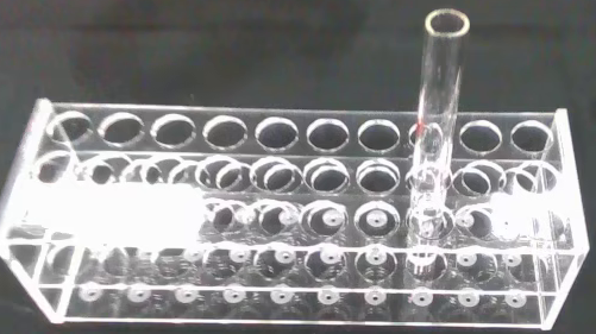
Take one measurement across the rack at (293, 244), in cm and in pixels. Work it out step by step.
True span ≈ 10.4 cm
Edge pixels: (289, 322), (293, 110)
Span in the image = sqrt((293 - 289)^2 + (322 - 110)^2) = 212 px
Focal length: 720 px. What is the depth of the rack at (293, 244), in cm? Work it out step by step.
Depth = focal length * true span / span in the image = 720 * 10.4 / 212 = 35.3 cm
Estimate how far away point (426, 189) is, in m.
0.331
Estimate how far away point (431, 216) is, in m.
0.335
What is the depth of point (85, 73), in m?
0.453
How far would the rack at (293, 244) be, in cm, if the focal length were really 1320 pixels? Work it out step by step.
Depth = focal length * true span / span in the image = 1320 * 10.4 / 212 = 64.8 cm
